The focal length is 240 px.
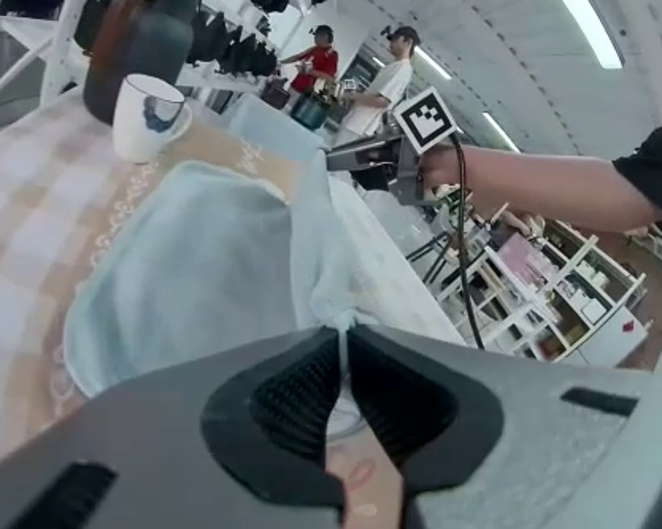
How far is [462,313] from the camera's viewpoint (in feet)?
8.060

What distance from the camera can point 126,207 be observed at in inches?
7.66

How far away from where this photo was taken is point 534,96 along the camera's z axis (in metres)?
2.240

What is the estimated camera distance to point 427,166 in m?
0.302

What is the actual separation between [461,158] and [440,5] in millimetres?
3658

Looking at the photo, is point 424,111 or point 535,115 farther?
point 535,115

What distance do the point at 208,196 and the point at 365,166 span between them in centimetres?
20.6

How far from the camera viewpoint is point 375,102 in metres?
1.333

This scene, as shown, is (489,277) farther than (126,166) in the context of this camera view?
Yes

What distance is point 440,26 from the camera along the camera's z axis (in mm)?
2218

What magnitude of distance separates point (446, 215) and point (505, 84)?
268.0 cm

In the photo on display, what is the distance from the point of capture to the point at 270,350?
90mm

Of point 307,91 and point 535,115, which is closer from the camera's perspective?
point 307,91

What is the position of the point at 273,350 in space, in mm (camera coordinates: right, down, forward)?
(-21, 33, 91)

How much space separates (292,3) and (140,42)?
199.4 centimetres

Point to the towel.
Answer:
[202, 266]

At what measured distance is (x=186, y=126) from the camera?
0.913 ft

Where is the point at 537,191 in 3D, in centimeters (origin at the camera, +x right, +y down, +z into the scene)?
(27.8, -8.4, 25.0)
